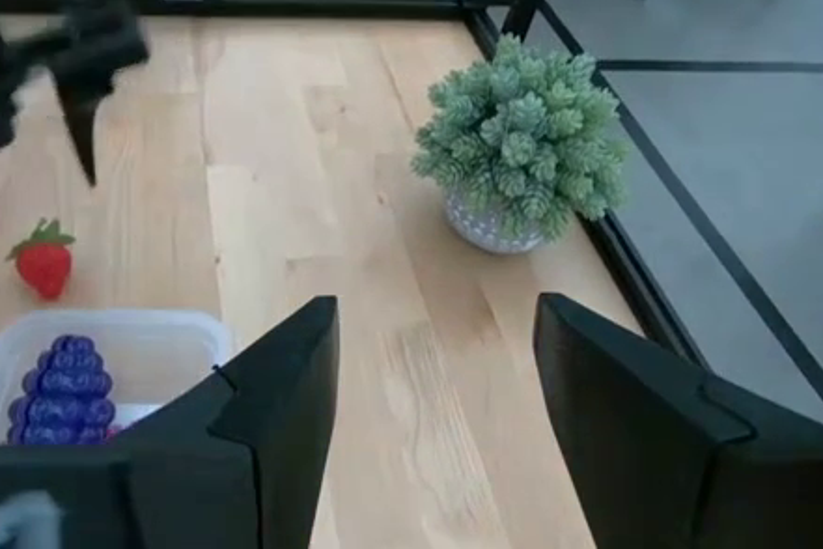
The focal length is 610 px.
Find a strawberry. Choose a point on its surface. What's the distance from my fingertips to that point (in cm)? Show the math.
Where the fingertips would meet: at (436, 318), depth: about 10.9 cm
Strawberry: at (41, 256), depth: about 36.8 cm
Ahead = object depth - fingertip depth = 36.8 - 10.9 = 25.9 cm
Right of the fingertips: about -21.6 cm
Down from the fingertips: about 0.7 cm
Distance = sqrt(ahead^2 + right^2 + down^2) = sqrt(25.9^2 + (-21.6)^2 + 0.7^2) = 33.7 cm
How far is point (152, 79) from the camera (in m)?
0.531
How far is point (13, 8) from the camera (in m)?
0.550
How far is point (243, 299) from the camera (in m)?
0.402
